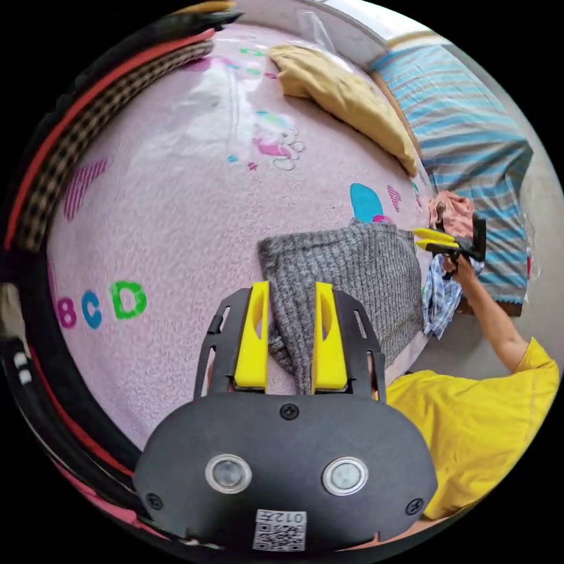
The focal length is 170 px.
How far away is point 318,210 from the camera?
0.223 m

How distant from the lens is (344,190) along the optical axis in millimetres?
252

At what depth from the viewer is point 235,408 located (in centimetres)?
4.6

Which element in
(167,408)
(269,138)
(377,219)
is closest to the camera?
(167,408)

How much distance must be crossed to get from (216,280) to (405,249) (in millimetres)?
398

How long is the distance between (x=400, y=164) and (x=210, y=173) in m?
0.638

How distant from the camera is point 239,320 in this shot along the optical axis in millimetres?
88

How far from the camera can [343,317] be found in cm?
9.0

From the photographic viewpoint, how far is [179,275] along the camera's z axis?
0.145 meters

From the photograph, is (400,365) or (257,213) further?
(400,365)

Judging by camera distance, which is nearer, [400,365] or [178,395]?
[178,395]

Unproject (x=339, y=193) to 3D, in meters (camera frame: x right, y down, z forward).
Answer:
(0.093, -0.157, 0.245)

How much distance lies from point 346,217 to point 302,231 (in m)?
0.099

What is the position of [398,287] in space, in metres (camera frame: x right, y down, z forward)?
(0.236, 0.002, 0.296)

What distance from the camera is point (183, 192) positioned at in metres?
0.140

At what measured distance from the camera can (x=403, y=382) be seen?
35.3cm

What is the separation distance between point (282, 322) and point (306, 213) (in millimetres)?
147

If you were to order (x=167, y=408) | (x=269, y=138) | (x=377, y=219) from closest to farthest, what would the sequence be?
(x=167, y=408)
(x=269, y=138)
(x=377, y=219)

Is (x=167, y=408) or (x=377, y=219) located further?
(x=377, y=219)

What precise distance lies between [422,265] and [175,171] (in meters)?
0.672

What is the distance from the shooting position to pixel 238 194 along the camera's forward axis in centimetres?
16.8

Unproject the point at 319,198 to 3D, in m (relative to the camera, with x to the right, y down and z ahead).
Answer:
(0.053, -0.131, 0.224)

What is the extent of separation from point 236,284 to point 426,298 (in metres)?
0.597
